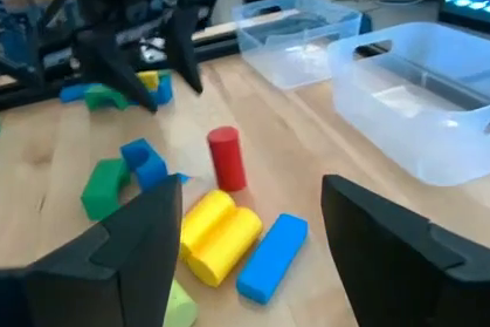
> As seen in the frame, should the red cylinder be carried up or down to reach the blue block at (259,279)? Return JSON.
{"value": "down"}
> Which direction, right or left, gets the red cylinder over to the green block at (111,175)? Return JSON.
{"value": "left"}
> To reach the blue block at (259,279), does the green block at (111,175) need to go left or right, judging by the image? Return JSON.
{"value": "right"}
> I need the image direction: is the green block at (111,175) up or down from the blue block at (259,279) in this shot? Return JSON.
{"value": "up"}
> moving the gripper 39 centimetres forward: do the fingertips end up past the red cylinder? Return JSON.
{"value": true}
